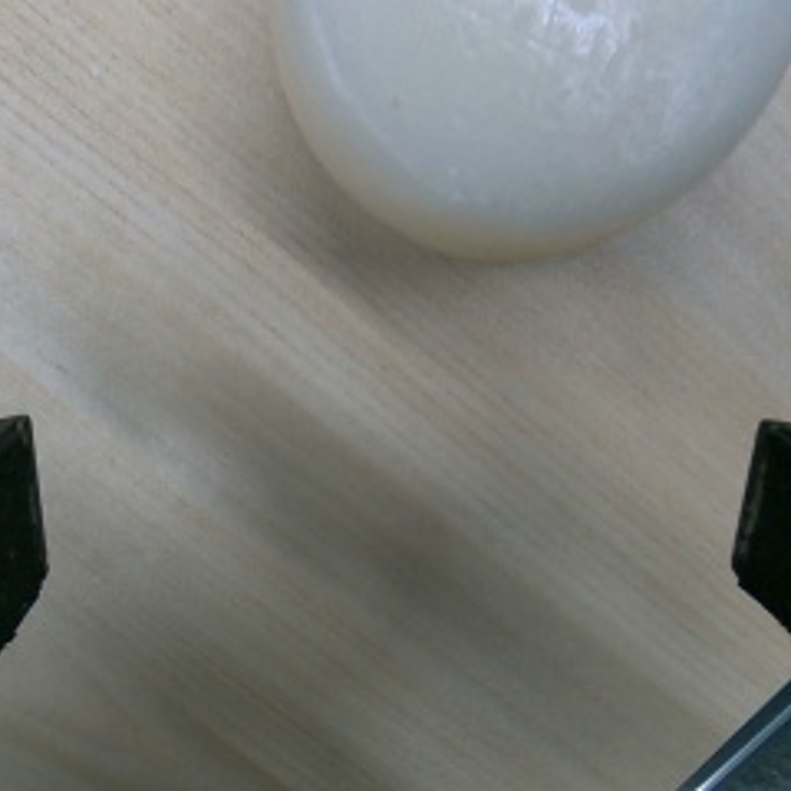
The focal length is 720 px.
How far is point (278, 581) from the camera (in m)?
0.138
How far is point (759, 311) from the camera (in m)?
0.126
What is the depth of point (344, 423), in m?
0.131
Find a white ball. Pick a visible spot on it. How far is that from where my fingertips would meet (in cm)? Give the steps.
Where the fingertips would meet: at (381, 436), depth ≈ 11.2 cm
White ball: at (512, 123), depth ≈ 8.3 cm
Forward = object depth - fingertip depth = 8.3 - 11.2 = -2.9 cm
Right of the fingertips ≈ 1.3 cm
Down from the fingertips ≈ -3.8 cm
Total distance = sqrt(forward^2 + right^2 + down^2) = sqrt((-2.9)^2 + 1.3^2 + (-3.8)^2) = 5.0 cm
